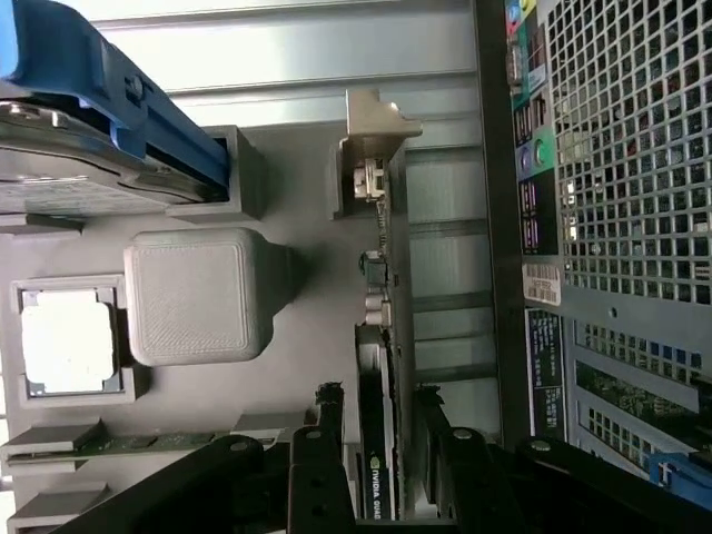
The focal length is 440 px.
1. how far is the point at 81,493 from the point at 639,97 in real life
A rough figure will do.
Approximately 30 centimetres.
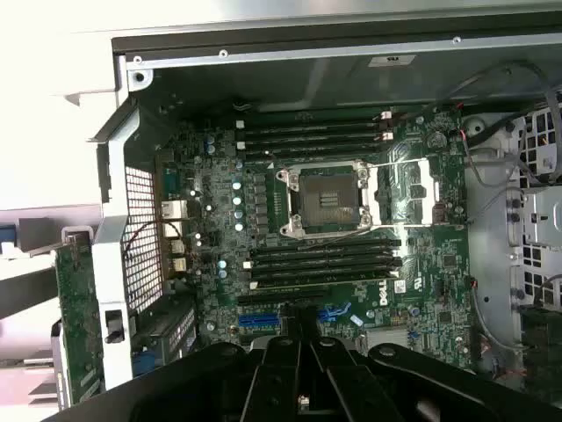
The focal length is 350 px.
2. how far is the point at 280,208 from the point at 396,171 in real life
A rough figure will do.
Approximately 12 centimetres.
